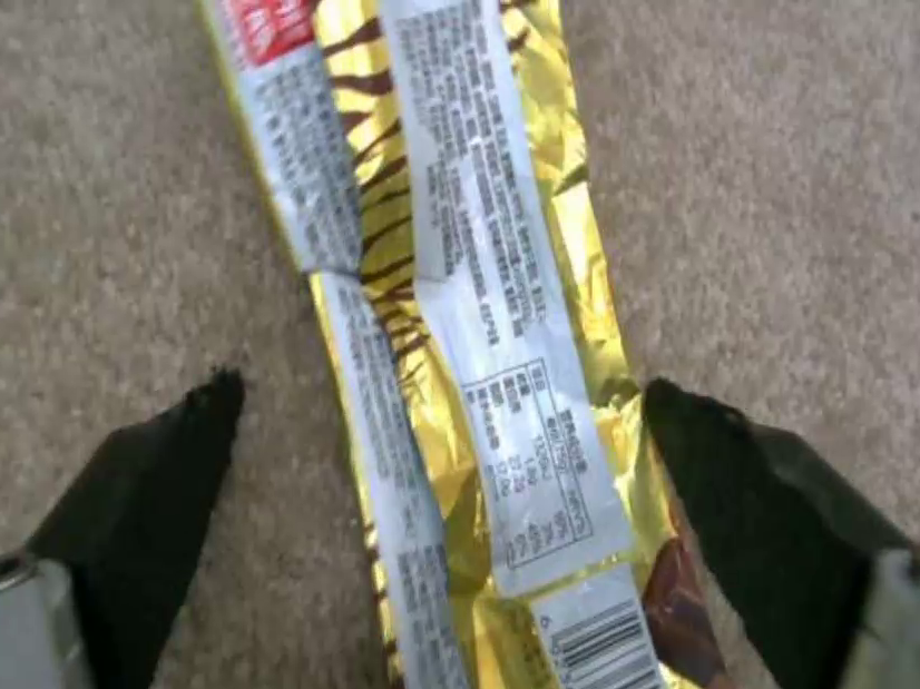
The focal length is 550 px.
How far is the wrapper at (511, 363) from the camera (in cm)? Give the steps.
Real size ≈ 6.9 cm
Opposite edges: (344, 407), (620, 336)
Size in pixels = √((620 − 344)² + (407 − 336)²) = 285 px
Distance = focal length × real size / size in pixels = 550 × 6.9 / 285 = 13.3 cm
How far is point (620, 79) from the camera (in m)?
0.175
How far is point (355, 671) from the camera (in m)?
0.116
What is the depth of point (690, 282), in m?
0.159
